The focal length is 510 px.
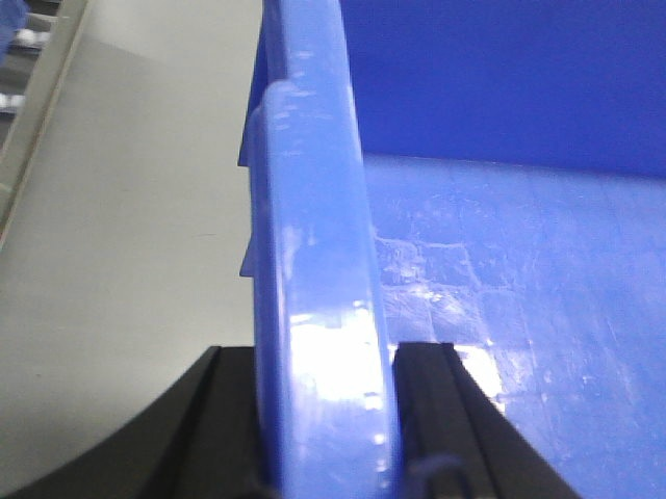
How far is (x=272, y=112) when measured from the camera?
103 millimetres

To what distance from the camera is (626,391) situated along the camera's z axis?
302mm

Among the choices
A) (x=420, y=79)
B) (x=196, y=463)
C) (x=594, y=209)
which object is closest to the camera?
(x=196, y=463)

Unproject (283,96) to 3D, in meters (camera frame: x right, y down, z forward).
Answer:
(-0.008, -0.027, 0.105)

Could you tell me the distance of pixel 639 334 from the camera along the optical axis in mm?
326

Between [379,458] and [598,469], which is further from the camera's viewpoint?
[598,469]

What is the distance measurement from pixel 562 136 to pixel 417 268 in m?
0.111

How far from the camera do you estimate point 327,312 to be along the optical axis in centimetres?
8.4

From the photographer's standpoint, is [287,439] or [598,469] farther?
[598,469]

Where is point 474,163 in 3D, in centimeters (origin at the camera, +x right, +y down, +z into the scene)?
(9.5, -4.0, 32.1)

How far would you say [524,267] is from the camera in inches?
11.78

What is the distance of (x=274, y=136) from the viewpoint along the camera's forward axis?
0.100 m

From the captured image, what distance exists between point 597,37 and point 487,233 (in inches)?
4.66

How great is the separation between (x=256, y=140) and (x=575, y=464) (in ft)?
0.909

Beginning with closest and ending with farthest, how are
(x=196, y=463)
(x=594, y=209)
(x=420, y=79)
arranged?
(x=196, y=463) < (x=420, y=79) < (x=594, y=209)

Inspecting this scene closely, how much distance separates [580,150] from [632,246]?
89mm

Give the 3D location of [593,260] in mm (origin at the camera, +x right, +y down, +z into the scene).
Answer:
(168, 20, 320)

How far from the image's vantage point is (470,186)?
318 mm

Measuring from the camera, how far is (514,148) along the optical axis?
302 mm

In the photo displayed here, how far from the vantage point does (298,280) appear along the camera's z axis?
0.085 metres

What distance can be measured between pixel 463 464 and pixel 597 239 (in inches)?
11.76

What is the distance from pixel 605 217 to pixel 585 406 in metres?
0.119
